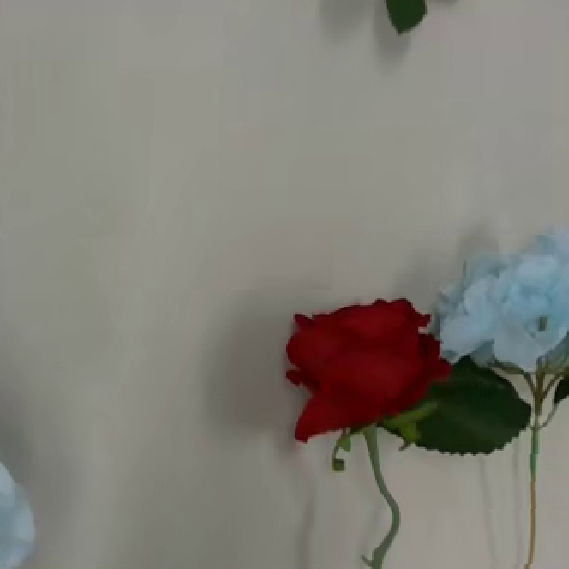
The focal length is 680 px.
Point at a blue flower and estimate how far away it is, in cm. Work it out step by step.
Location: (554, 300)
Endpoints: (551, 232), (557, 369)
Size in the image = sqrt((557 - 551)**2 + (369 - 232)**2) = 137 px
Real size ~ 8.2 cm
Distance = focal length * real size / size in the image = 680 * 8.2 / 137 = 40.7 cm
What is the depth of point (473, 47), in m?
0.416
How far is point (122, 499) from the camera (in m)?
0.350
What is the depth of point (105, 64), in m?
0.321
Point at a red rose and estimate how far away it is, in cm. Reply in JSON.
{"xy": [374, 362], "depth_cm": 33.1}
